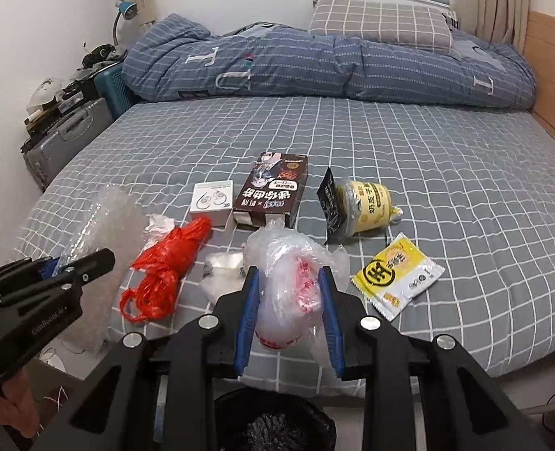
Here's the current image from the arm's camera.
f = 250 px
The z-distance from the camera to the spot at (447, 21) is 0.720 meters.
The camera sees the spot at (426, 96) at a depth of 0.709 meters.
From the lens, the spot at (452, 145) is about 0.535 meters away.
The spot at (206, 7) sits 0.919 meters from the camera.
The depth of the spot at (215, 146) is 0.614 meters.
The spot at (311, 315) is at a depth of 0.110 meters.
